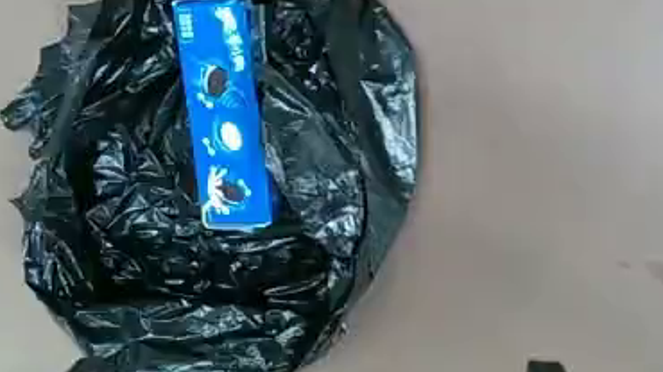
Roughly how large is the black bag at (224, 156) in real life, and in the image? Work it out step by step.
Actual span ≈ 35.9 cm
Endpoints: (45, 303), (391, 22)
Apparent span = √((391 - 45)² + (303 - 22)²) = 446 px
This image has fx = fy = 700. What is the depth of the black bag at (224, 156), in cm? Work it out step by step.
Depth = focal length · actual span / apparent span = 700 · 35.9 / 446 = 56.3 cm
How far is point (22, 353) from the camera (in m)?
0.657
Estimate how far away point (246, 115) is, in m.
0.508
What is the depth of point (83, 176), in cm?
57.6
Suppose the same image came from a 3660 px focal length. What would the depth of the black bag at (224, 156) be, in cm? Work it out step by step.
Depth = focal length · actual span / apparent span = 3660 · 35.9 / 446 = 294.6 cm
